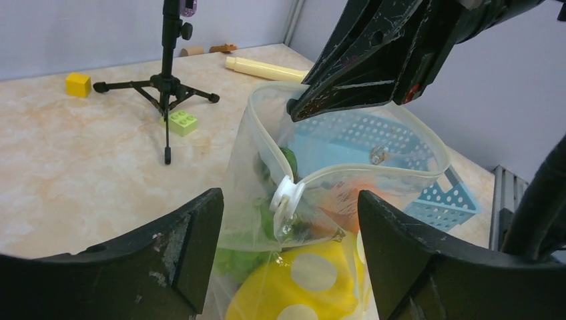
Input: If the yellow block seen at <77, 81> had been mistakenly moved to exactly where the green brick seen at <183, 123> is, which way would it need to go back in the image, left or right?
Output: left
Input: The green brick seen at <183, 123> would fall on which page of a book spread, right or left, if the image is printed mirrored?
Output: right
